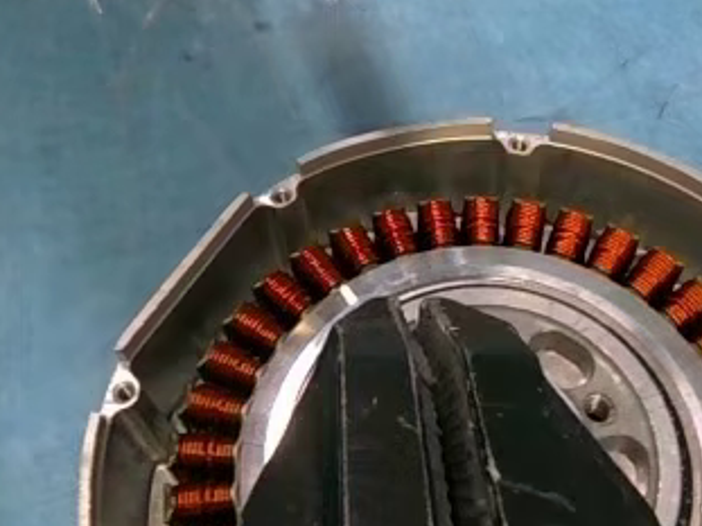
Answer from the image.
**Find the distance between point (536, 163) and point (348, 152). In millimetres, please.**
25

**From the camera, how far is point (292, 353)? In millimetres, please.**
115

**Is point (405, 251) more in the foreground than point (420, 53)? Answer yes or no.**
Yes.

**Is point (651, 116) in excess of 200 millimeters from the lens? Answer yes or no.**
No.

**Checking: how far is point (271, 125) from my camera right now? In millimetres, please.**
169

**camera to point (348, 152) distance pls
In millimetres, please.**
119

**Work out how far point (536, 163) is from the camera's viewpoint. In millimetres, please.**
120

